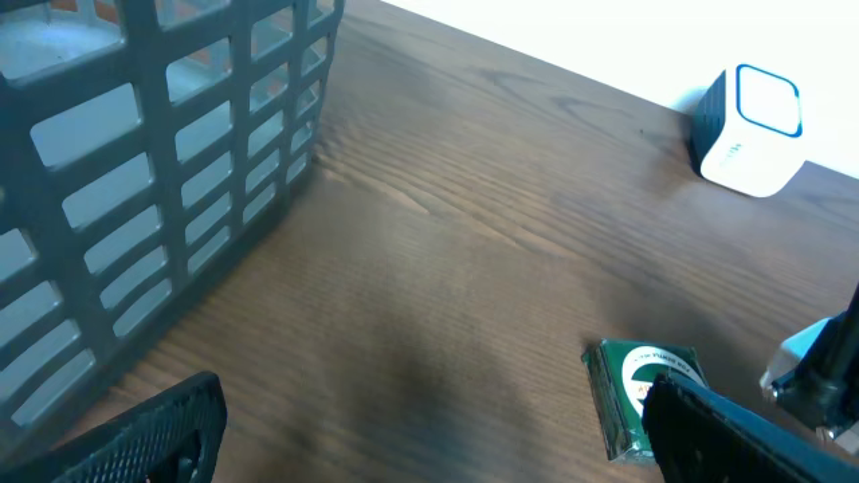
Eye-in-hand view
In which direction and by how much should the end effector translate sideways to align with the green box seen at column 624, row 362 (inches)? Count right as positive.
4.3
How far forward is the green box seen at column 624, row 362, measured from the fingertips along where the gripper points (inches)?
4.8
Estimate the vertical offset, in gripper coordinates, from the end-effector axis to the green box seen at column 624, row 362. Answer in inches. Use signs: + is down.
3.9
